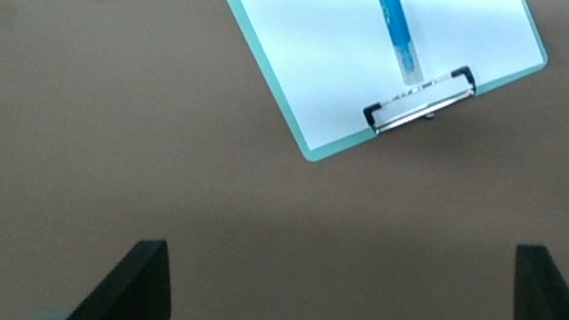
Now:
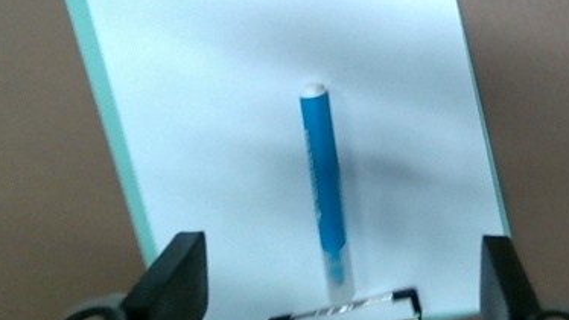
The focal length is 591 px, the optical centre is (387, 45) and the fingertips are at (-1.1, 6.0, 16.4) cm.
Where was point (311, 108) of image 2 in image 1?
out of view
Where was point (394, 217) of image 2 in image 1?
[443, 15]
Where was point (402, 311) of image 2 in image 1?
[460, 85]
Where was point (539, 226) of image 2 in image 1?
[551, 5]
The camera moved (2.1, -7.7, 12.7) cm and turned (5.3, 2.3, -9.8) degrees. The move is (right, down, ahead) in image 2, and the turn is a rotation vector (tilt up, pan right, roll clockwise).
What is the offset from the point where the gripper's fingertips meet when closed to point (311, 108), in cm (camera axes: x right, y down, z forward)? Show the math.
Same point in image 1: out of view, so can't triangulate
Estimated depth ≈ 33.4 cm
Right of the camera = (x − centre x) × depth ÷ focal length = (311 − 387) × 33.4 ÷ 591 = -4.3 cm
Down from the camera = (y − centre y) × depth ÷ focal length = (108 − 45) × 33.4 ÷ 591 = 3.6 cm
Offset = (right, down, depth) − fingertips = (-4.3, 3.6, 33.4) − (-1.1, 6.0, 16.4) = (-3.2, -2.4, 17.0) cm
Between the fingers? no
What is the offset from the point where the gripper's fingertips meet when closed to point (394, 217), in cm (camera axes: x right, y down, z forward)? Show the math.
Same point in image 1: (443, 15)
Lens distortion: small
Without the rotation = (443, 15) rotated by (-5.3, -2.3, 9.8) degrees = (419, 77)
Disparity in y = 77 − 217 = -140 px
Pixels from centre = 77 − 45 = 32 px
Depth = (focal length × move down − pixels from centre × move ahead) ÷ disparity = (591 × (-7.7) − 32 × 12.7) ÷ (-140) = (-4550.7 − 406.4) ÷ (-140) = -4957.1 ÷ (-140) = 35.4 cm
Right of the camera = (x − centre x) × depth ÷ focal length = (394 − 387) × 35.4 ÷ 591 = 0.4 cm
Down from the camera = (y − centre y) × depth ÷ focal length = (217 − 45) × 35.4 ÷ 591 = 10.3 cm
Offset = (right, down, depth) − fingertips = (0.4, 10.3, 35.4) − (-1.1, 6.0, 16.4) = (1.5, 4.3, 19.0) cm
Between the fingers? no
